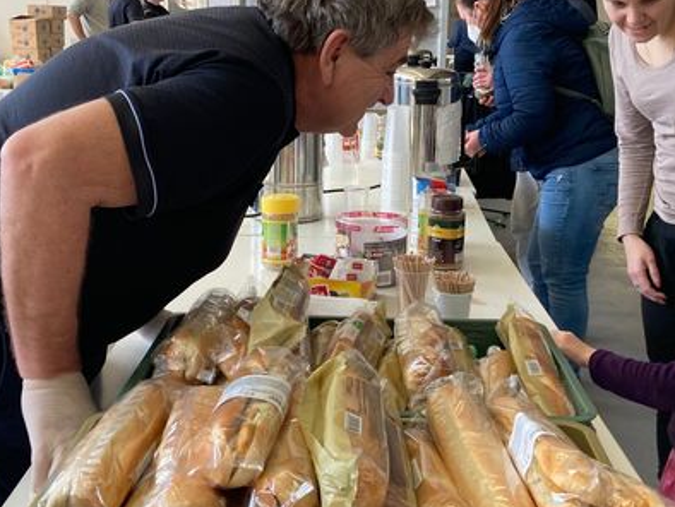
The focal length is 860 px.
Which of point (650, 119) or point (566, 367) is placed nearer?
point (566, 367)

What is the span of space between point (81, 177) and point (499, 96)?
2195 millimetres

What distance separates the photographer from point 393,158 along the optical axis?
2.41 metres

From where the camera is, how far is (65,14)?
7.86 meters

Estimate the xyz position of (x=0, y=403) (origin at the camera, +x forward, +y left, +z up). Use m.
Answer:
(1.26, 0.49, -0.22)

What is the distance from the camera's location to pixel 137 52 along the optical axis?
108 cm

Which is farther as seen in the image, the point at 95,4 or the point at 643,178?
the point at 95,4

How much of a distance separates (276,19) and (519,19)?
167cm

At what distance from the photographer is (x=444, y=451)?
2.91 feet

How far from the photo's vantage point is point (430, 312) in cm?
126

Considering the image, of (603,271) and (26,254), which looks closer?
(26,254)

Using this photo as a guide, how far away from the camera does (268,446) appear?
2.58 ft

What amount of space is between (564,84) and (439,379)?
191cm

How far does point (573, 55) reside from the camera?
2.68 metres

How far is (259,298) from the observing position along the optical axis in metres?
1.31

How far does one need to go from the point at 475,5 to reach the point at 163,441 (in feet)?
9.46

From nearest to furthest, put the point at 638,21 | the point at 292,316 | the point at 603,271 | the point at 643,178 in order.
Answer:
1. the point at 292,316
2. the point at 638,21
3. the point at 643,178
4. the point at 603,271

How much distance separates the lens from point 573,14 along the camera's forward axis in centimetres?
267

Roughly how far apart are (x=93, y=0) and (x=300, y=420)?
7867mm

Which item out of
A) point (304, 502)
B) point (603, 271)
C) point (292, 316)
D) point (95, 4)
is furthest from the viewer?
point (95, 4)

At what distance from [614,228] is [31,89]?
207 inches

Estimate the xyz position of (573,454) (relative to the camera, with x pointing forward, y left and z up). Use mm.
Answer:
(798, -216, -184)

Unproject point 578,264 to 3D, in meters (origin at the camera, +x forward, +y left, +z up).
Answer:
(2.85, -0.80, -0.04)
